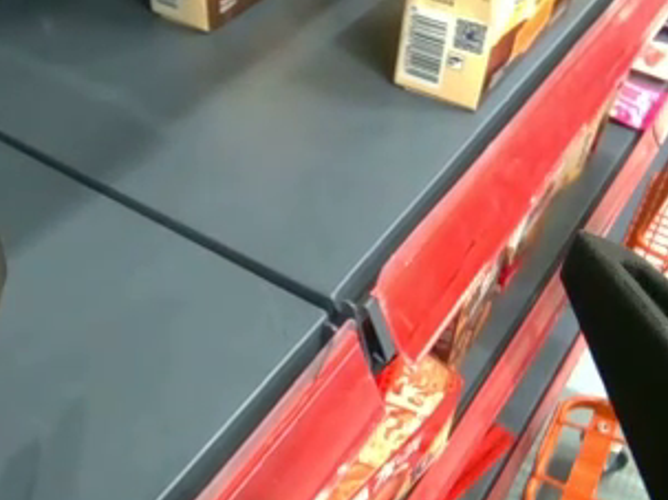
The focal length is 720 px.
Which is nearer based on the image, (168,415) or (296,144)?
(168,415)

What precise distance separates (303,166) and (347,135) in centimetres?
3.2

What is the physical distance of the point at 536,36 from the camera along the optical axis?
0.42 m

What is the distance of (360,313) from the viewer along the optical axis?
0.29 m

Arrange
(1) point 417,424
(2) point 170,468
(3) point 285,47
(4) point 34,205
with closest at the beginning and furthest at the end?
(2) point 170,468, (4) point 34,205, (3) point 285,47, (1) point 417,424

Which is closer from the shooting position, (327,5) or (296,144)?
(296,144)

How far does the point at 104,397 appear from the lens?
24.1cm

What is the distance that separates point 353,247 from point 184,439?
111 millimetres

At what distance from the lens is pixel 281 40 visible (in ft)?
1.37

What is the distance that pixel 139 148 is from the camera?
0.34 metres

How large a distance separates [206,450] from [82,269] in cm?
9.8

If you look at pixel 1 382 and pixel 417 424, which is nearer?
pixel 1 382

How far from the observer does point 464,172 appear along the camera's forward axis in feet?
1.18

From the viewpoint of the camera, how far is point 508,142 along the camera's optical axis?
37.7 cm

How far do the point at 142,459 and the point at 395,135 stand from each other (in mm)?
204

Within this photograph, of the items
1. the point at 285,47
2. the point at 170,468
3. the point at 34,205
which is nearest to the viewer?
the point at 170,468

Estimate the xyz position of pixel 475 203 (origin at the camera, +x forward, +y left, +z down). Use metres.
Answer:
(0.355, -0.065, -0.021)

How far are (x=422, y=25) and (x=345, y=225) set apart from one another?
119mm

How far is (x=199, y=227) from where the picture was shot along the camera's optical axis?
11.96 inches

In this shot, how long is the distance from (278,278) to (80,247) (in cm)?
8.5

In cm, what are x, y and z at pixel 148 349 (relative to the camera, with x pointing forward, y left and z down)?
(25.8, 6.8, 3.7)

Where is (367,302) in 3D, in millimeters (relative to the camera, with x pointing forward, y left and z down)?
(293, -12, 22)

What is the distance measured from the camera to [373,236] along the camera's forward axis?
12.16 inches
